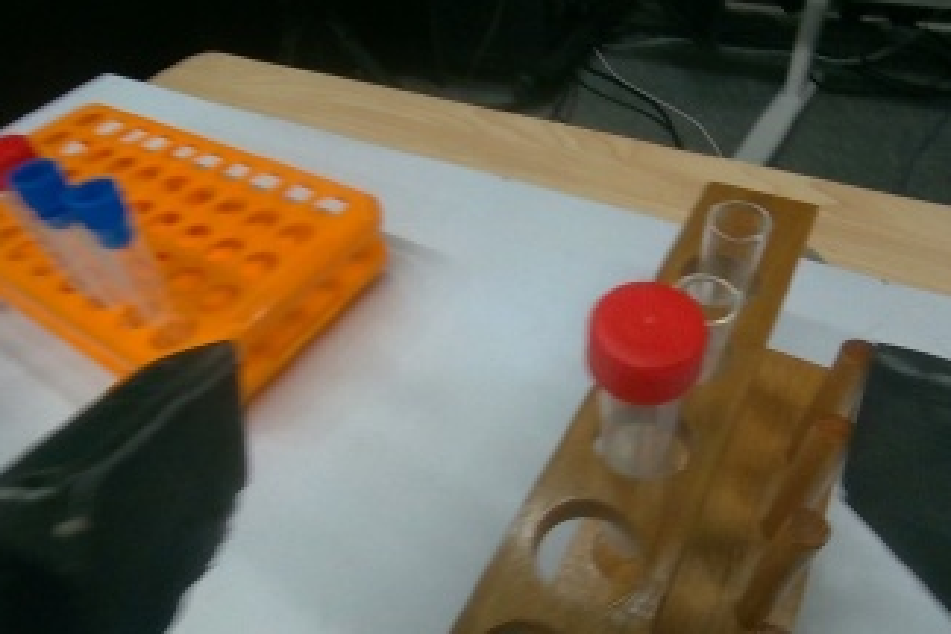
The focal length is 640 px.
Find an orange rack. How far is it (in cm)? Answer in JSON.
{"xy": [259, 233], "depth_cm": 28.3}
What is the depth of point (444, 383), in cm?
27.6
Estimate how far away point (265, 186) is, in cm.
33.1
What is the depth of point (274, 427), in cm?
27.0
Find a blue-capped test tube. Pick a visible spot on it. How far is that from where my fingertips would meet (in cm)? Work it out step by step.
Where the fingertips would meet: at (527, 371), depth ≈ 11.2 cm
Blue-capped test tube: at (92, 198), depth ≈ 20.4 cm
Forward = object depth - fingertip depth = 20.4 - 11.2 = 9.2 cm
Right of the fingertips ≈ -13.3 cm
Down from the fingertips ≈ -5.0 cm
Distance = √(forward² + right² + down²) = √(9.2² + (-13.3)² + (-5.0)²) = 16.9 cm
